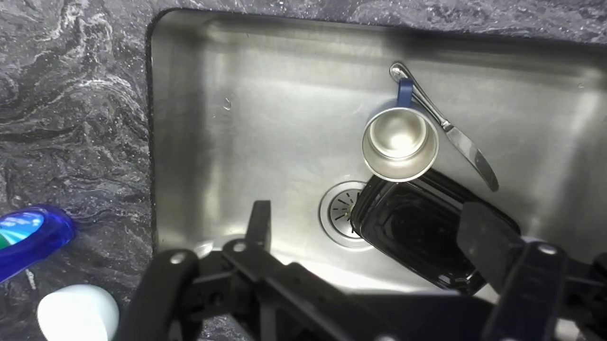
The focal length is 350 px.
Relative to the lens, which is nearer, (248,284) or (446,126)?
(248,284)

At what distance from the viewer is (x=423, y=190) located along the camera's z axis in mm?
470

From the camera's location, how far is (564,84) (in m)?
0.430

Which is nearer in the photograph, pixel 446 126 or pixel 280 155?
pixel 446 126

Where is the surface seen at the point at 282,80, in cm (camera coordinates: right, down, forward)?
(-3.1, -13.6, 51.5)

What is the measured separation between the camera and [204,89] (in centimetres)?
54.0

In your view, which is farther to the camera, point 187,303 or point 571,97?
point 571,97

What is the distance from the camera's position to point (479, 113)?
46.4cm

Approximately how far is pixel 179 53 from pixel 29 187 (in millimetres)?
326

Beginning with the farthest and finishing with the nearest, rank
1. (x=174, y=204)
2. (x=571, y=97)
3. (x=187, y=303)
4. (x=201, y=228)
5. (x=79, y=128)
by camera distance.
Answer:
(x=201, y=228) → (x=174, y=204) → (x=79, y=128) → (x=571, y=97) → (x=187, y=303)

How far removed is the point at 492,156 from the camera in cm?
47.6

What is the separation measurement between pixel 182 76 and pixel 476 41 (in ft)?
1.302

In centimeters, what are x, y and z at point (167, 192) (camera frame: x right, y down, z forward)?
(-20.5, 3.2, 52.4)

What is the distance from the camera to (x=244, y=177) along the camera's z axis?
58.1 cm

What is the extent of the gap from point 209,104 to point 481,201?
0.428 metres

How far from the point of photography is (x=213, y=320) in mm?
533

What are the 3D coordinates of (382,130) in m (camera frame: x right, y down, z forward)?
(0.114, -0.061, 0.500)

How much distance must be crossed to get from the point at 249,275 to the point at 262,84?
456 mm

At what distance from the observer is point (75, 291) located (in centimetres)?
55.4

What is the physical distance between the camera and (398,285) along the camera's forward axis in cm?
56.7

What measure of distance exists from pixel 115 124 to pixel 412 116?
403 millimetres

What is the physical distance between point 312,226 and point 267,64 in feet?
0.876

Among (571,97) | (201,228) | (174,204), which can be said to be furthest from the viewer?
(201,228)
